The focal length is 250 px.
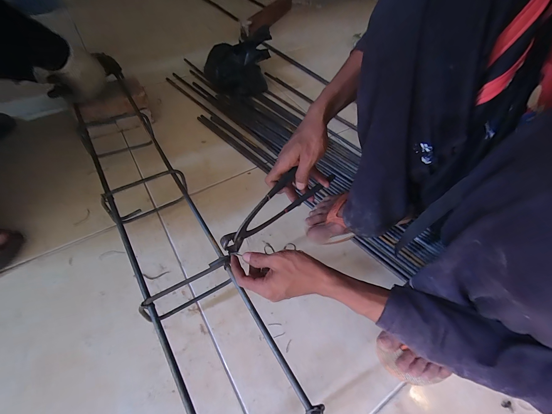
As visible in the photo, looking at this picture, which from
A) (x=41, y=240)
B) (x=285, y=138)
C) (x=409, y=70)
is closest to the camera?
(x=409, y=70)

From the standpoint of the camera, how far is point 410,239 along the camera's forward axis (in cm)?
38.0

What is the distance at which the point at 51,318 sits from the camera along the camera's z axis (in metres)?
0.387

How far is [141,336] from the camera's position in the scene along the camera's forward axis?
388 millimetres

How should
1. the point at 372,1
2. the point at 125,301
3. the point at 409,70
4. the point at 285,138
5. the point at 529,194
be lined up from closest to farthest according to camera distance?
the point at 529,194
the point at 409,70
the point at 125,301
the point at 285,138
the point at 372,1

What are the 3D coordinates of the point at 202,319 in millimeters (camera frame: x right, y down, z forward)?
(-121, 185, 410)

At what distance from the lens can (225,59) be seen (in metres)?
0.731

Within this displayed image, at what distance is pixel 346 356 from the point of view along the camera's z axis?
15.20 inches

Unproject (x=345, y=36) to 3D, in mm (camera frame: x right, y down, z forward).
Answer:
(343, -838, 1225)

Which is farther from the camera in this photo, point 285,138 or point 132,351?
point 285,138

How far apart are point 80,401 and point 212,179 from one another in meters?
0.425

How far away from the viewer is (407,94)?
214 mm

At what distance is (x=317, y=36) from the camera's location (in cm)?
116.2

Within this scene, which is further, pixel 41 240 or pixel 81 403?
pixel 41 240

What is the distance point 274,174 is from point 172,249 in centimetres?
25.6

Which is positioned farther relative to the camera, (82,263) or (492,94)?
(82,263)

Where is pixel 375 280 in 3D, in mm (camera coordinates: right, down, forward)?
(191, 141, 474)

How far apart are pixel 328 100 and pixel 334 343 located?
372 millimetres

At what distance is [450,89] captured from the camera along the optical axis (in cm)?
20.0

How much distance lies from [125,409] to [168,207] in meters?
0.322

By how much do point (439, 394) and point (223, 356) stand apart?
0.321m

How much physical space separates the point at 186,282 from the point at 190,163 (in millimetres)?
341

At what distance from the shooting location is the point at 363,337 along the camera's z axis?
401mm
